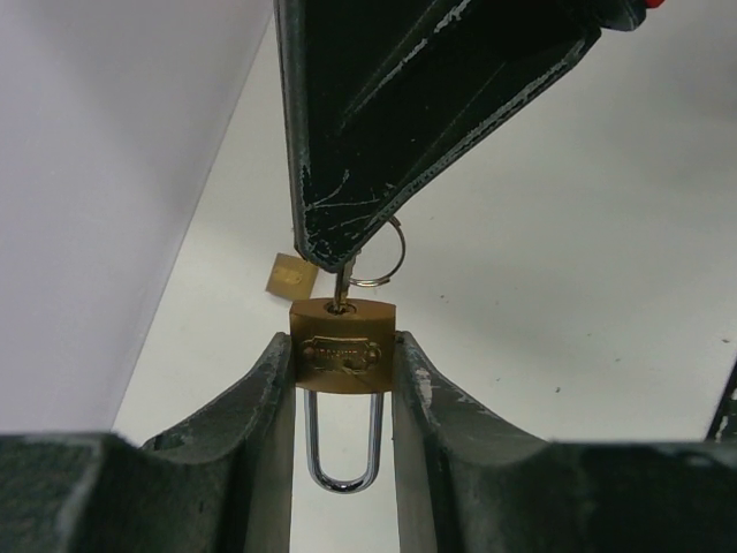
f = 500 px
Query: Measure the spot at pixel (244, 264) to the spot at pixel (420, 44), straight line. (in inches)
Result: 23.7 in
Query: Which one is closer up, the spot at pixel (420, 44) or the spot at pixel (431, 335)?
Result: The spot at pixel (420, 44)
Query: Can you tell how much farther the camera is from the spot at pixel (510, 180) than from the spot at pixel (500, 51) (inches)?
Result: 14.3 in
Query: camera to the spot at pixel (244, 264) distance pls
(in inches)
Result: 26.5 in
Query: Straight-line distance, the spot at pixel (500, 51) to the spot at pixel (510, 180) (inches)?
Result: 14.9 in
